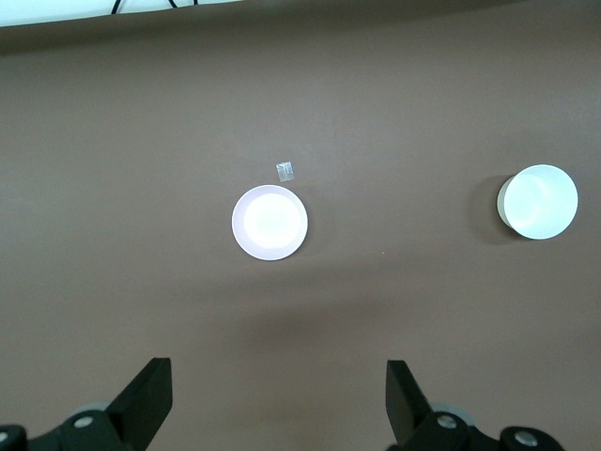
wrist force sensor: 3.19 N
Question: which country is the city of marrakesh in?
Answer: morocco

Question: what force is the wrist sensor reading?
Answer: 3.19 N

Question: distance camera the small pale scrap at pixel (284,169)
In mm, please.
Answer: Its depth is about 613 millimeters.

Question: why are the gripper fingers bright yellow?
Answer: they aren't, they're black

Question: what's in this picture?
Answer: two round, pale containers and a tiny pale scrap sit on a plain brownish-grey surface, with dark gripper fingers at the bottom edge.

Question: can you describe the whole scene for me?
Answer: a mostly bare brownish-grey surface holds a round white dish-like object near the middle and a white cup-like one off to the right. a little pale scrap lies just above the middle one. two black gripper fingers poke in from the bottom corners, and there's a bright strip at the top left.

